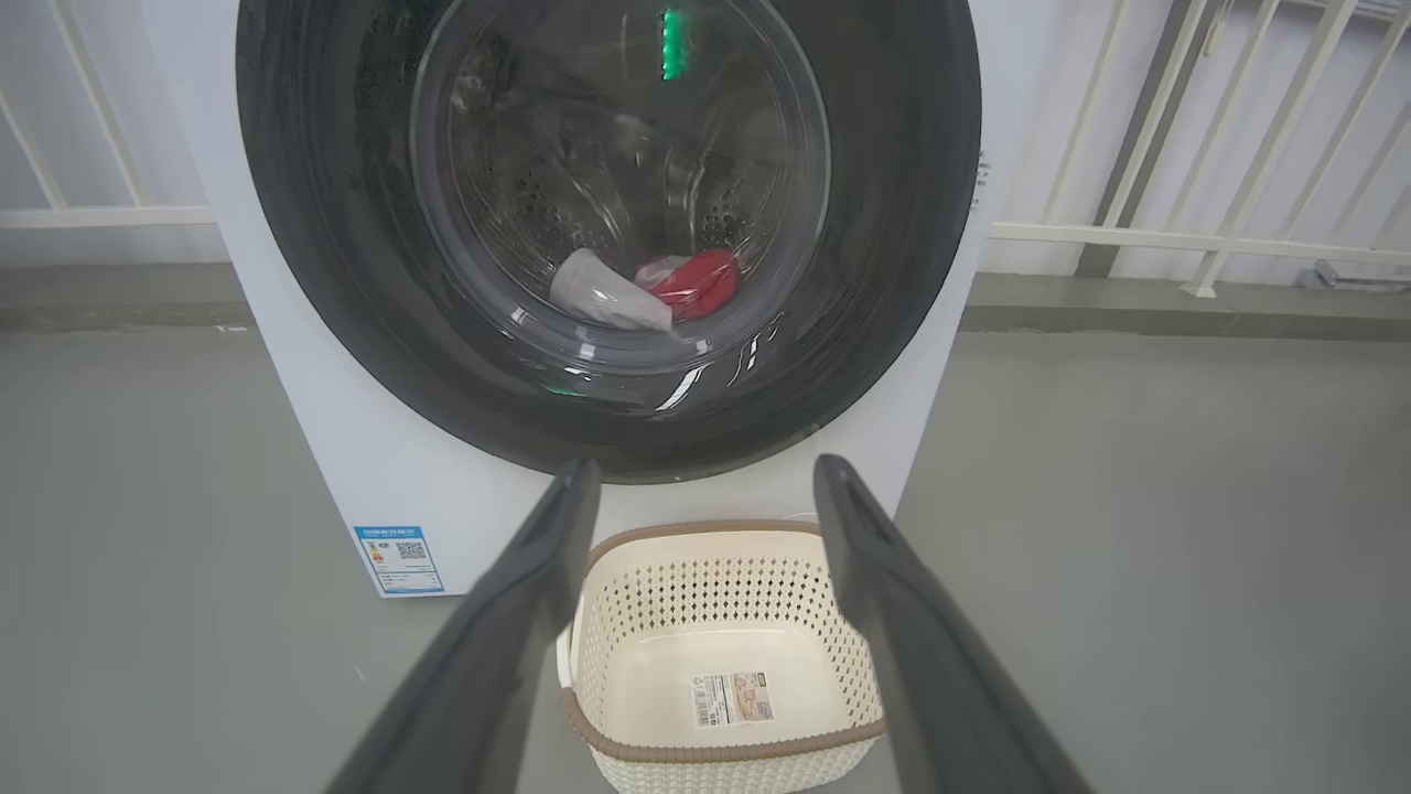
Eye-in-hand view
the clothes at x=689, y=280 width across = 87mm
distance camera to the clothes at x=689, y=280 = 516mm
